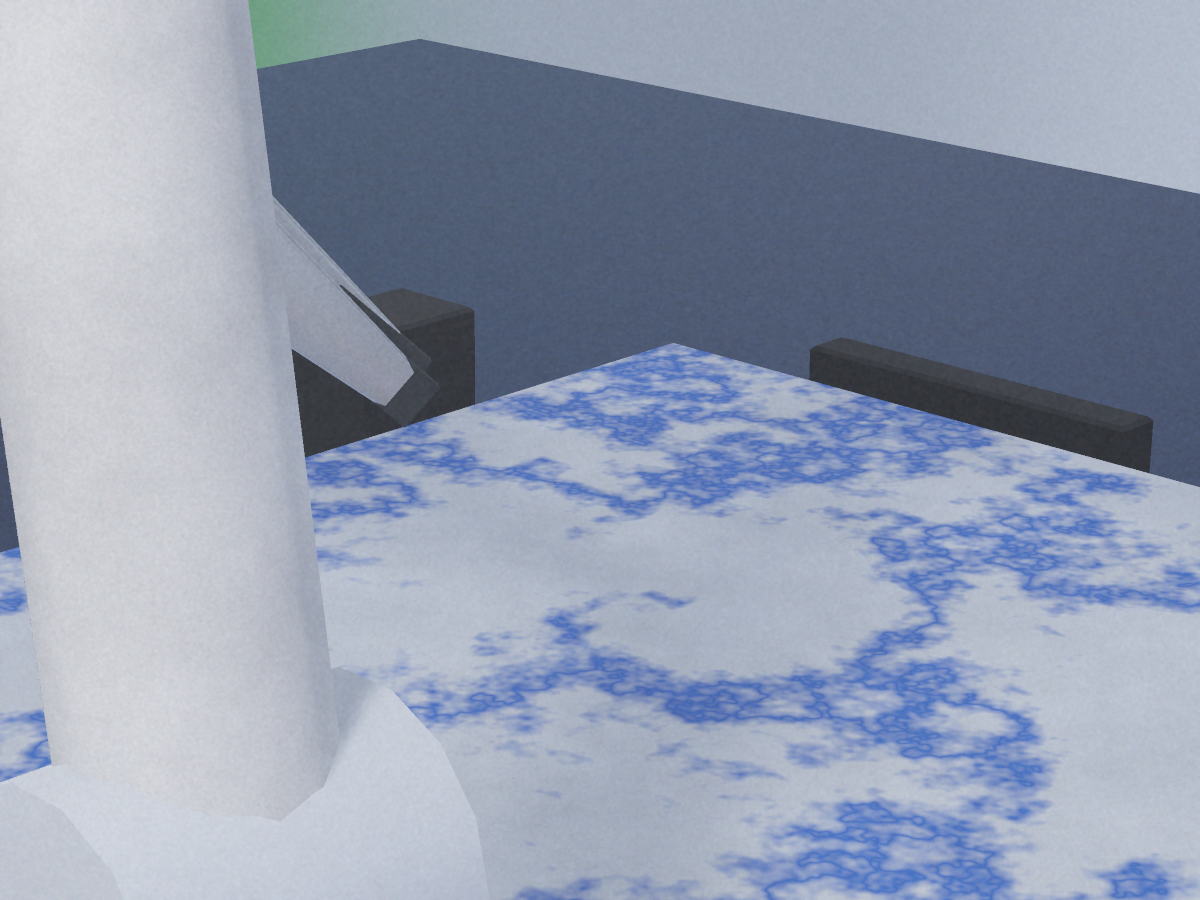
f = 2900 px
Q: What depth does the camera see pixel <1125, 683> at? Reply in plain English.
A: Maybe 1125 millimeters.
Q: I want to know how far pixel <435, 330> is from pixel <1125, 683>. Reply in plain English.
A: Roughly 1815 millimeters in a straight line.
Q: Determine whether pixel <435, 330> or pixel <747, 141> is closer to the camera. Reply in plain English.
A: It looks like pixel <435, 330> is nearer.
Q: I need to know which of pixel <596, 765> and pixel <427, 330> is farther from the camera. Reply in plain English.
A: Pixel <427, 330>, I'd say.
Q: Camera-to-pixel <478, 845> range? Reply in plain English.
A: Looks like 663 millimeters.
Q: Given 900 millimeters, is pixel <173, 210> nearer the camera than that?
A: yes
